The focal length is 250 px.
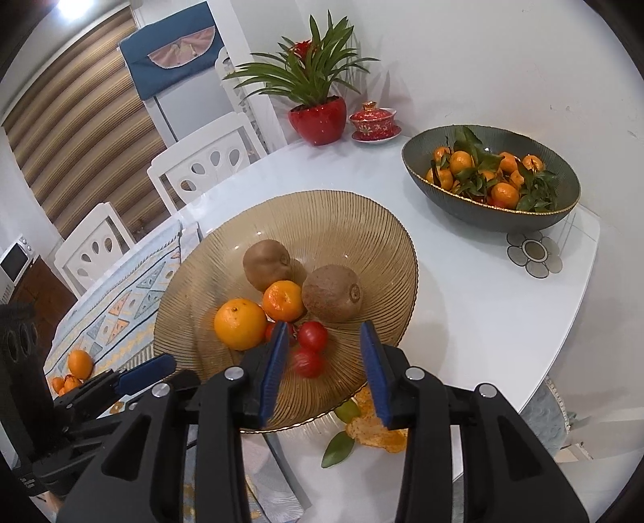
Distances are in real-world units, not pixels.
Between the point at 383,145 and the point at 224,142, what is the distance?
1.626 ft

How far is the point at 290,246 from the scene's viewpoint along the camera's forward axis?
313 mm

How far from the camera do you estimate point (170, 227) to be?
1.763 feet

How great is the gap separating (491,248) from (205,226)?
1.676 feet

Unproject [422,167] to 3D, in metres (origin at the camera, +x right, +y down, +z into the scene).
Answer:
(0.149, -0.146, 0.330)

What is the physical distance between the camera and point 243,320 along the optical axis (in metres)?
0.23

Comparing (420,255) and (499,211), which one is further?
(420,255)

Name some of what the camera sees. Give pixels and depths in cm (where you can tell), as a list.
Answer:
- white worktop (463,290): 22.9 cm
- saucer (375,139): 49.0 cm
- striped brown blind (81,105)
- white chair (209,159): 68.0 cm

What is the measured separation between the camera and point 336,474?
14.8 cm

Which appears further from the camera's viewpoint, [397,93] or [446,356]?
[397,93]

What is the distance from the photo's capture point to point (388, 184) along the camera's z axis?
0.40 metres

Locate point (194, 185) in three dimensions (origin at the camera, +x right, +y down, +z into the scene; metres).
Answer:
(-0.405, -0.256, 0.687)

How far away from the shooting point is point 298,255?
308mm

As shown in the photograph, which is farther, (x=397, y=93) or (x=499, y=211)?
(x=397, y=93)

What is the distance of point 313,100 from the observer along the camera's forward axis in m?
0.52

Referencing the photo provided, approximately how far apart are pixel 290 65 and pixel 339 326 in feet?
1.93

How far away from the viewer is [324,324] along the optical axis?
0.24 m

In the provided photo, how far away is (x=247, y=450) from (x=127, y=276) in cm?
48.7
